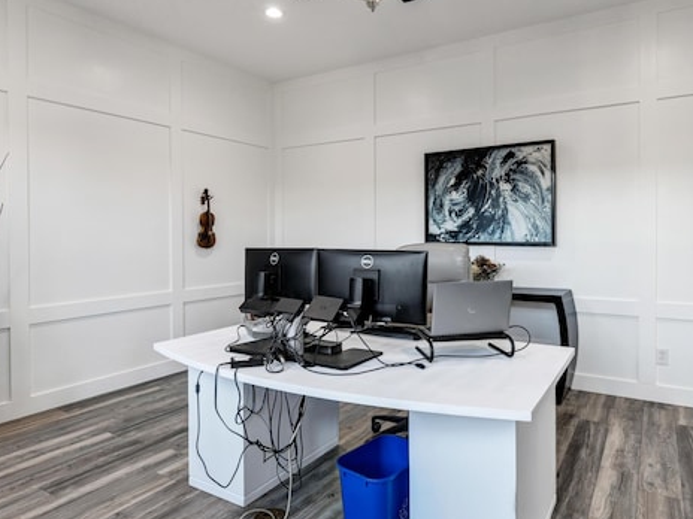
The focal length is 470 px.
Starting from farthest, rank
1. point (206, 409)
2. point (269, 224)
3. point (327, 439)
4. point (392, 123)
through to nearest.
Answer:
point (269, 224), point (392, 123), point (327, 439), point (206, 409)

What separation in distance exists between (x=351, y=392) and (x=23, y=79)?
3206 millimetres

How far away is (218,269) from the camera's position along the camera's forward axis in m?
4.61

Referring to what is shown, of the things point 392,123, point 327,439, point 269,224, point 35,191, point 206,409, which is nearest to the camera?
point 206,409

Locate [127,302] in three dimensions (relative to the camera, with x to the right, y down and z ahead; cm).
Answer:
(-174, 33, 388)

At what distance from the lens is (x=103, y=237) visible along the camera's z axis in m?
3.73

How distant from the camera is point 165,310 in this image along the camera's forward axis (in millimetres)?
4169

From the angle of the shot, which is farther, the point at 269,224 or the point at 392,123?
the point at 269,224

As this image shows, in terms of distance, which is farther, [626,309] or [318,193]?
[318,193]

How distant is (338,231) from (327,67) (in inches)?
65.2

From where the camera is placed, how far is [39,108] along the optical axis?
10.9ft

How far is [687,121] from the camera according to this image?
3.10m

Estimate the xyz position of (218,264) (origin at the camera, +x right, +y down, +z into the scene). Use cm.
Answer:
(-122, 4, 461)

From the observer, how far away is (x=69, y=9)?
343 cm

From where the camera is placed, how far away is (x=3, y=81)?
3.15 meters

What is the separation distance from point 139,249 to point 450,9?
3.10m

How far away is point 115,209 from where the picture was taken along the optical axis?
3791 millimetres

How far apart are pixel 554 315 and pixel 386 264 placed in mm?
1980

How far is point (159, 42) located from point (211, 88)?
1.98ft

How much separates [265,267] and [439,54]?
2.88 meters

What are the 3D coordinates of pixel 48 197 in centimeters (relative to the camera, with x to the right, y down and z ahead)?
(-208, -44, 341)

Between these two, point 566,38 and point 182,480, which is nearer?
point 182,480

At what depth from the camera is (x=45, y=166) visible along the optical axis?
3381 mm
